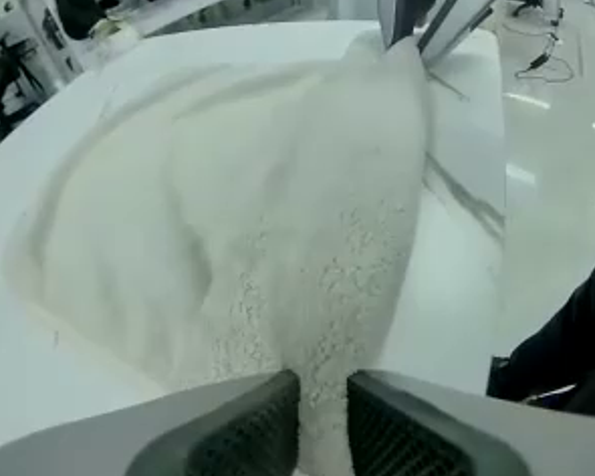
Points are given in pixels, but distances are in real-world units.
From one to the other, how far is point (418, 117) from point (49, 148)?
0.421 metres

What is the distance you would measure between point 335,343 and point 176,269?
0.103 metres

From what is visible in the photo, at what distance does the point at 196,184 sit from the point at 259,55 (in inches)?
8.67

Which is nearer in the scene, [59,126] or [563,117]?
[59,126]

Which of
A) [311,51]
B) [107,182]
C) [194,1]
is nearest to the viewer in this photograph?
[107,182]

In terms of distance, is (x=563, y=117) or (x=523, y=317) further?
(x=563, y=117)

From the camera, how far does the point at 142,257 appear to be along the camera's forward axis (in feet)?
0.602

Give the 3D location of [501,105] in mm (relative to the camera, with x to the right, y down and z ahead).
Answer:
(163, -106, 203)

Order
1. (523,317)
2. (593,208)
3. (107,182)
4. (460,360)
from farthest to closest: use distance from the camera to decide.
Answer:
(593,208) > (523,317) > (107,182) > (460,360)

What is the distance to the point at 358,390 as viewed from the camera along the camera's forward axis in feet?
0.332

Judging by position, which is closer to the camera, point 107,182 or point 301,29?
point 107,182

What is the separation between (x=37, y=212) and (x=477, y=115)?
1.300 ft

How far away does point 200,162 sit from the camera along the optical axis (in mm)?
227

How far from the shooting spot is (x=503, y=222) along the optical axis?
14.8 cm

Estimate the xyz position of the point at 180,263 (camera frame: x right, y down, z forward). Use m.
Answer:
(-0.068, 0.015, 0.173)

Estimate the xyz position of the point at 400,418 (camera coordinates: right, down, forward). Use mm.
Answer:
(29, 52, 77)

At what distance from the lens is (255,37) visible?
0.378 meters

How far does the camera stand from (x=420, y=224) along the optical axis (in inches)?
6.21

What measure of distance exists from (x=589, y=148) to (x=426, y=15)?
1.555m

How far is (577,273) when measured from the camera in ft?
2.597

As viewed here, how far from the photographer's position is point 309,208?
0.495 feet

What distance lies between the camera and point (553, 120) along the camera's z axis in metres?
1.206

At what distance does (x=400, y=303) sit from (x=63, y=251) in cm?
23.9
